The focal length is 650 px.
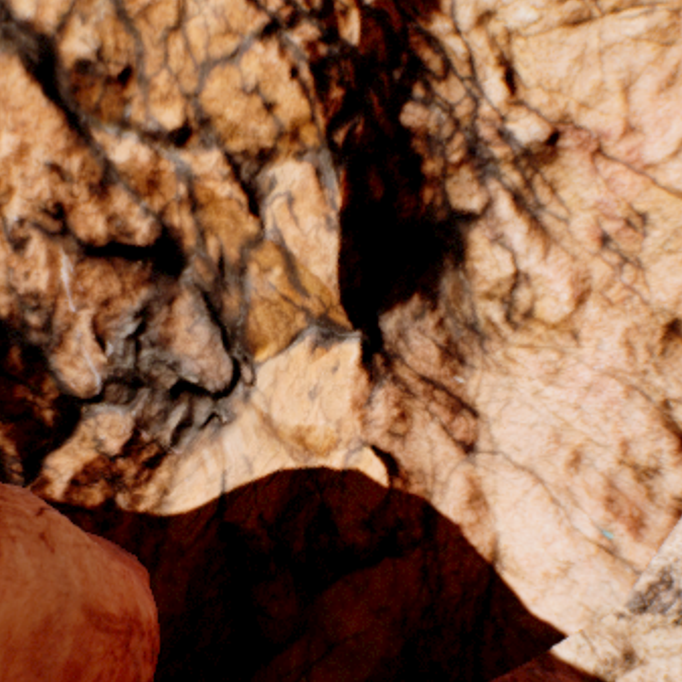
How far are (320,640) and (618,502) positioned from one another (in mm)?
5387

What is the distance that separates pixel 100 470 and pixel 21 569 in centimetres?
973

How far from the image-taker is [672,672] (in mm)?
8028

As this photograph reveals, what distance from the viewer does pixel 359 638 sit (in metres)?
9.63

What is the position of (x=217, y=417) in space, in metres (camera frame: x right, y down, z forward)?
(-2.99, 1.90, 15.18)

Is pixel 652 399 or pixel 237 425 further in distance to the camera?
pixel 237 425

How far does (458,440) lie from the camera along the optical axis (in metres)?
12.4

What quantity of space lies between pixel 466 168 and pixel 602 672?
9.57 meters

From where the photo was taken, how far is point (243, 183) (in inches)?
530

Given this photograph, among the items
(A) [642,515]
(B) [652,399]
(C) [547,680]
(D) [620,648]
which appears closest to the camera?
(C) [547,680]

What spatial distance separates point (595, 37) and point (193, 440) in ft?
39.4

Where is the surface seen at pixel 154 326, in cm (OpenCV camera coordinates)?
(-445, -26, 1520)

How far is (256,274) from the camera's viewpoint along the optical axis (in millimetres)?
13929

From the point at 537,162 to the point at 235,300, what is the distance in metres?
6.70

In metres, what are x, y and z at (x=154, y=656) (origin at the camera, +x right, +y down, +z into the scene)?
(-2.16, 3.67, 6.89)

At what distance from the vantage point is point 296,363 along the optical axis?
1370 centimetres

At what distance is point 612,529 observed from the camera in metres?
10.4

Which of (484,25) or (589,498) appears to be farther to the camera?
(484,25)

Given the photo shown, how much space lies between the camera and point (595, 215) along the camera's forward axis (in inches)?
534

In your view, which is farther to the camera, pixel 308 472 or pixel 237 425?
pixel 237 425

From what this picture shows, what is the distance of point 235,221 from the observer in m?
13.7

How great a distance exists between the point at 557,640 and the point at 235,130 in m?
10.8

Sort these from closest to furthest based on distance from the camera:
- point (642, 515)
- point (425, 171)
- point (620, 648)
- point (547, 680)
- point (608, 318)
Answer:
point (547, 680) → point (620, 648) → point (642, 515) → point (608, 318) → point (425, 171)
